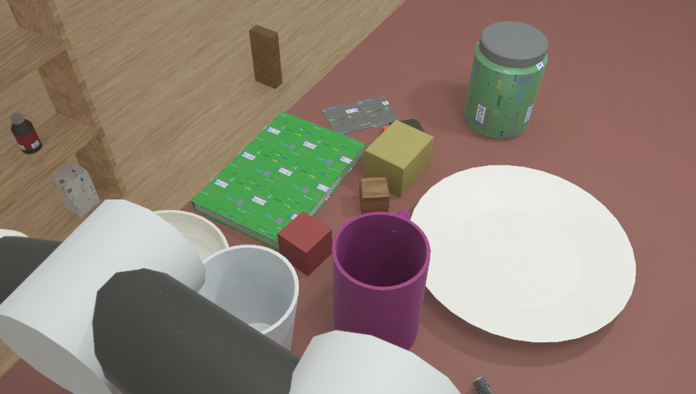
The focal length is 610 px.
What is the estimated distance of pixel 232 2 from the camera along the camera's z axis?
2706mm

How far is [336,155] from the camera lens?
0.707 meters

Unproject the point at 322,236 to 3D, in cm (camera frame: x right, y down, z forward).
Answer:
(-2.4, 3.9, 59.4)

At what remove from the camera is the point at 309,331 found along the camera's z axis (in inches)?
22.32

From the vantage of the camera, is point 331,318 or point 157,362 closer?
point 157,362

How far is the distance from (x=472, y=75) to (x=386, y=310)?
0.349 meters

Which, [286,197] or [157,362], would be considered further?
[286,197]

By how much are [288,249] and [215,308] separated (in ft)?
0.958

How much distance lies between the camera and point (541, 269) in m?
0.611

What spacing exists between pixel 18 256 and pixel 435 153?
0.490 metres

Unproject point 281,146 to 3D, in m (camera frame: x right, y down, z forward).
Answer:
(-0.077, -0.059, 0.717)

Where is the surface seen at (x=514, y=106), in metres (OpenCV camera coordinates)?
(0.192, -0.105, 0.704)

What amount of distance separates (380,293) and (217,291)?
0.148 m

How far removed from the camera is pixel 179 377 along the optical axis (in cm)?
27.1

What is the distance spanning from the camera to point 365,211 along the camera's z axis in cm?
65.9

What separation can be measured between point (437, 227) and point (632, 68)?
42.4cm

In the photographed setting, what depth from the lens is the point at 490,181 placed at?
0.675 meters

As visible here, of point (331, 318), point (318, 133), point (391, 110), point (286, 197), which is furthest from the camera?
point (391, 110)

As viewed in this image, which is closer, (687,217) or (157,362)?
(157,362)

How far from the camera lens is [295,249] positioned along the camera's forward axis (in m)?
0.591

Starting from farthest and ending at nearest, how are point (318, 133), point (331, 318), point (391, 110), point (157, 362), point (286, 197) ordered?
1. point (391, 110)
2. point (318, 133)
3. point (286, 197)
4. point (331, 318)
5. point (157, 362)

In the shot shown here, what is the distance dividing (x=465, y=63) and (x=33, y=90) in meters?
1.955

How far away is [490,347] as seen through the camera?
55.6 cm
